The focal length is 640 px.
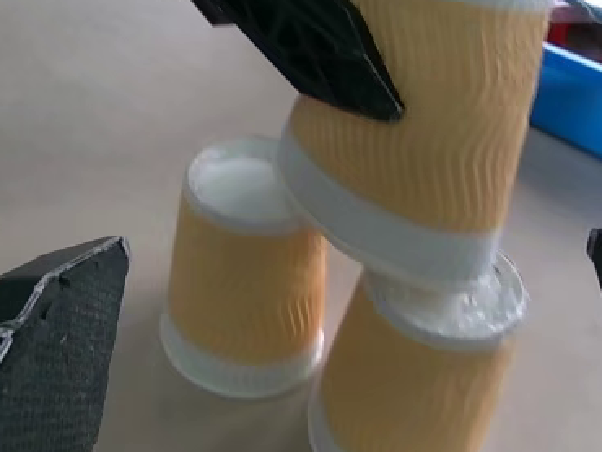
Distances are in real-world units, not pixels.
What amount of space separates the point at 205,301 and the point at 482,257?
106mm

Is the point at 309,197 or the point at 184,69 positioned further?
the point at 184,69

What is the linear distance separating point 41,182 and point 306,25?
22.3cm

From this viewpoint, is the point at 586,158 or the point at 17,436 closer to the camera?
the point at 17,436

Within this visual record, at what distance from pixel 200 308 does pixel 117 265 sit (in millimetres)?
155

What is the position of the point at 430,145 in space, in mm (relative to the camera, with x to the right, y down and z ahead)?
(35, -22, 175)

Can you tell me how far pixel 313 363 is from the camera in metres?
0.282

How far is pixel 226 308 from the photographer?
0.806ft

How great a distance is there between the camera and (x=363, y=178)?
187 millimetres

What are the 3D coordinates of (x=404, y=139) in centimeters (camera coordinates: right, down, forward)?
(2.8, -2.4, 17.7)

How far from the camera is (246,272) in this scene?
23.5 centimetres

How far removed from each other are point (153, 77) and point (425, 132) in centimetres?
31.0

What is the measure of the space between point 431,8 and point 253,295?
0.124 meters

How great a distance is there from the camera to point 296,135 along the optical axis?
0.199m

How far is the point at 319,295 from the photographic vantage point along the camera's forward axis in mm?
261

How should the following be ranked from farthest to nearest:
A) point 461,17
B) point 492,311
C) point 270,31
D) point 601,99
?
point 601,99
point 492,311
point 270,31
point 461,17

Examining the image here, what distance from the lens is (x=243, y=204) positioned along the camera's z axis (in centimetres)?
23.1

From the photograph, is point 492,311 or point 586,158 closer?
point 492,311

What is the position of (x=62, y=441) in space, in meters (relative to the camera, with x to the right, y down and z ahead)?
(-0.028, 0.025, 0.076)

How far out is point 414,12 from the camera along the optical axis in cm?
16.4

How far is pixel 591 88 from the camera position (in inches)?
16.42

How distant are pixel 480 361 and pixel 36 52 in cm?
37.8

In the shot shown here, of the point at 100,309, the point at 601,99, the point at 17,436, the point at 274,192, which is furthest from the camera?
the point at 601,99
